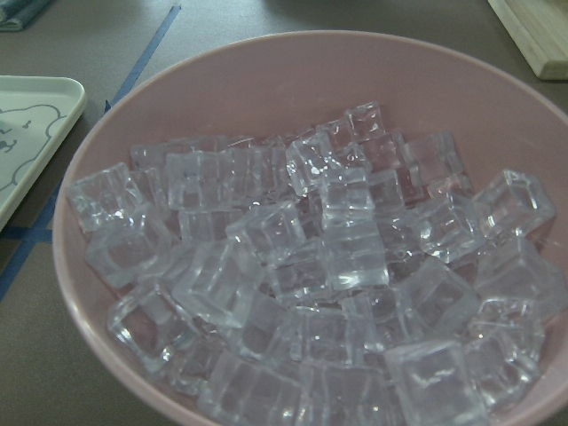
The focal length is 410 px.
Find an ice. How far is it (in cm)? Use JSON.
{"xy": [437, 392], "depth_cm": 12.2}
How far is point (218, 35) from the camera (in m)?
0.419
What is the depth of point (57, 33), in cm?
43.3
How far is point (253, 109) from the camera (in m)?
0.235
